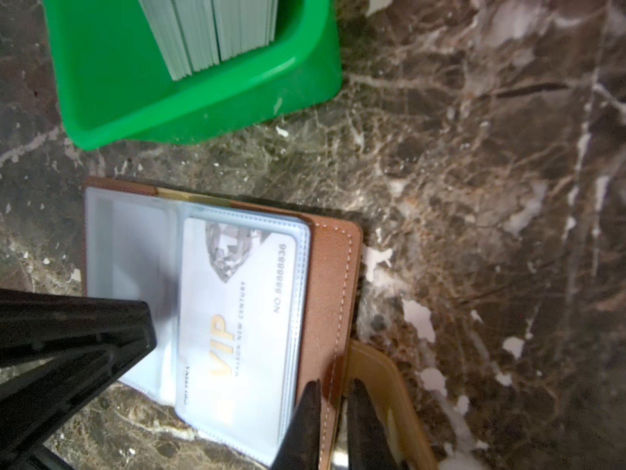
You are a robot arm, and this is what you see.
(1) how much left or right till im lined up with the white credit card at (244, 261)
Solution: Left: 3.3cm.
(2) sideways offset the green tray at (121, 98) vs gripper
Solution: Left: 7.7cm.
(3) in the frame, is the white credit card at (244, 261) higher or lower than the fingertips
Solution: Higher.
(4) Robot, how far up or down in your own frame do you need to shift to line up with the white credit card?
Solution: Up: 3.6cm.
